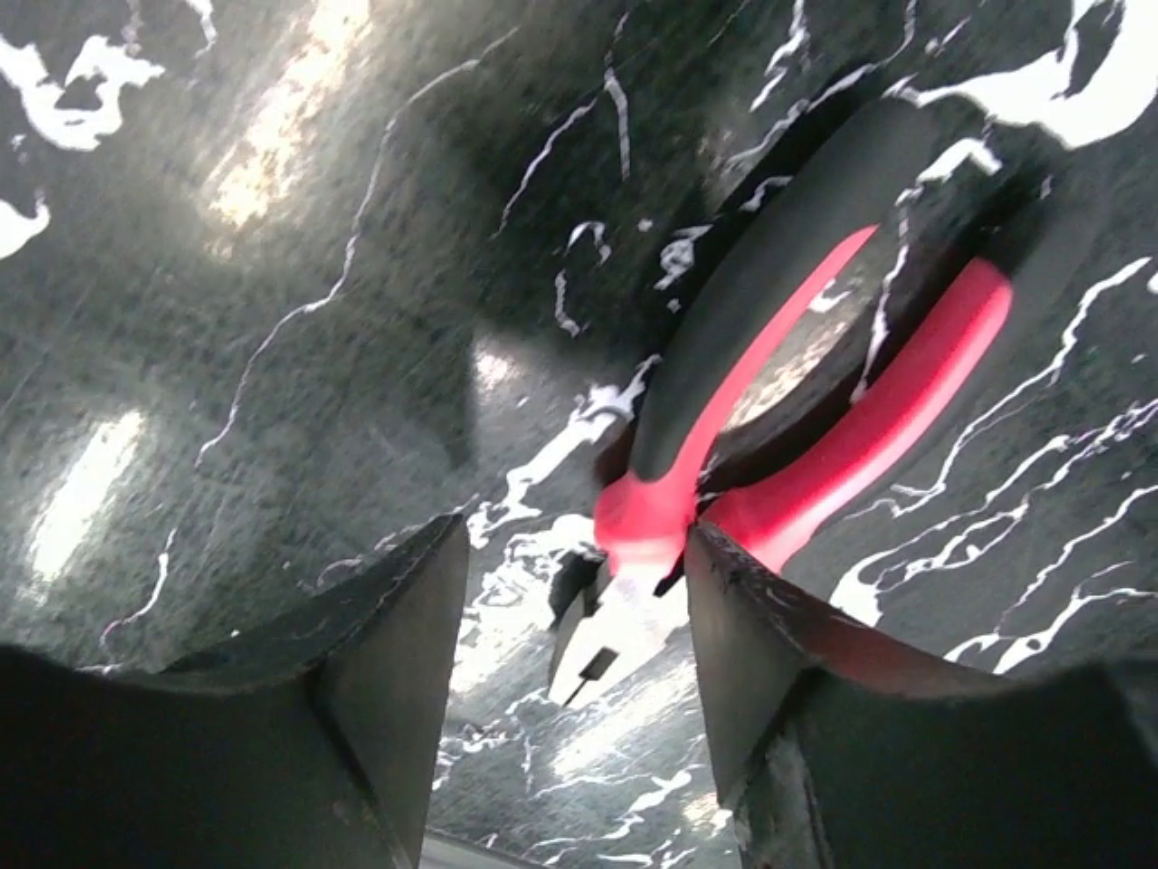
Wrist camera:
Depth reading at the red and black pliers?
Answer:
Estimated at 11.3 cm.
